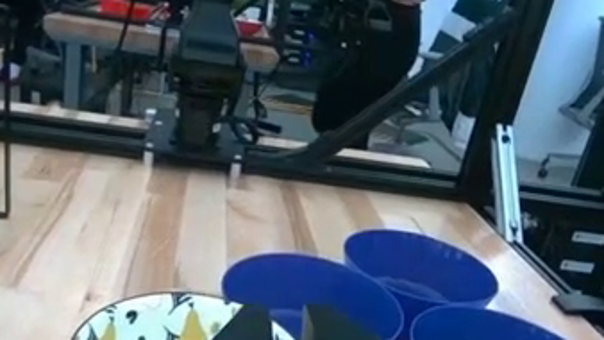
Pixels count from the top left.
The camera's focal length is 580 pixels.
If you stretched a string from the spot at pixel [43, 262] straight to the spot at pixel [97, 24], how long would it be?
Around 1.787 m.
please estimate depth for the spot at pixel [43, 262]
Around 0.452 m.
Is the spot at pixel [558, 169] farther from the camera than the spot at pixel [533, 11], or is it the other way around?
The spot at pixel [558, 169].
